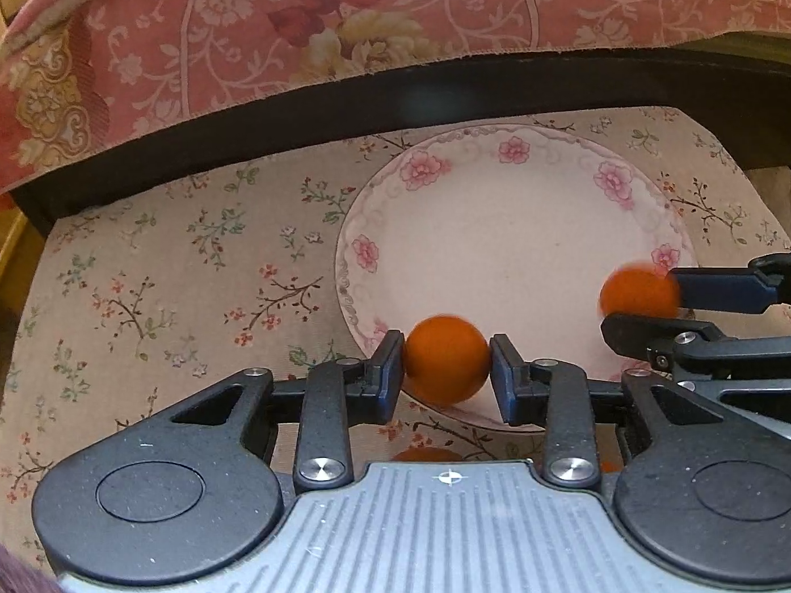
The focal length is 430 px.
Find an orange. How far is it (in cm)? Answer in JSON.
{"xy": [445, 353], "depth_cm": 13.4}
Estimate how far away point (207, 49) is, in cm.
22.9
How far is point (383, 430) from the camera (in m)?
0.182
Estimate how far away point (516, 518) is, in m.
0.048
